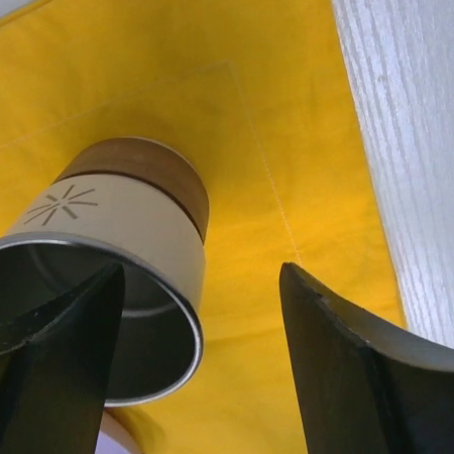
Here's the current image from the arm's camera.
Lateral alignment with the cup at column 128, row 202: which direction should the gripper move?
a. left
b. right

a

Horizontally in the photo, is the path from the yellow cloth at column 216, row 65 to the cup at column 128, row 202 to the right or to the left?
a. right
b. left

b

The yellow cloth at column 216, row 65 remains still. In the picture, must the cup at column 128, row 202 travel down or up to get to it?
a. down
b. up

b

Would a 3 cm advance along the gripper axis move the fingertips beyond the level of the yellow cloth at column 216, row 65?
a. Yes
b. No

b

